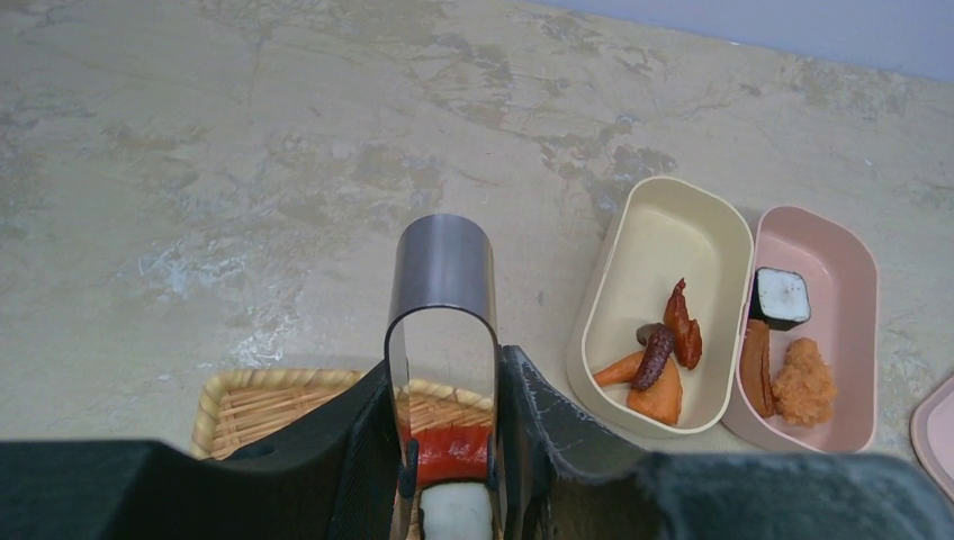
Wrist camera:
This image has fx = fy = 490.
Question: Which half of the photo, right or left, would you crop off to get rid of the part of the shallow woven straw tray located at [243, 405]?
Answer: Left.

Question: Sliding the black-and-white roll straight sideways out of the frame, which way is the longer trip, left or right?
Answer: Left.

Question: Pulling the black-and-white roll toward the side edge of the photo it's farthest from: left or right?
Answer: Left.

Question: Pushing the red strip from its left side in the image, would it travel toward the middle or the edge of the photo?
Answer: The edge.

